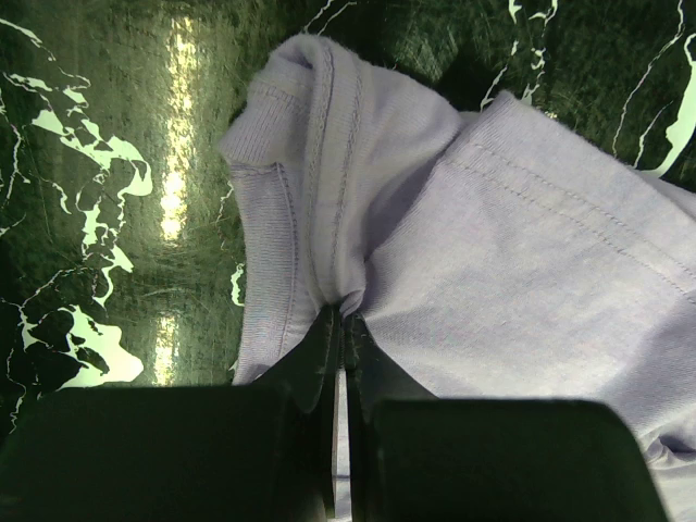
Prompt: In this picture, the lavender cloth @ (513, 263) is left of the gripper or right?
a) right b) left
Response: a) right

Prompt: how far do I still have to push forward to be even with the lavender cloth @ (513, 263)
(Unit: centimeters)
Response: 0.6 centimeters

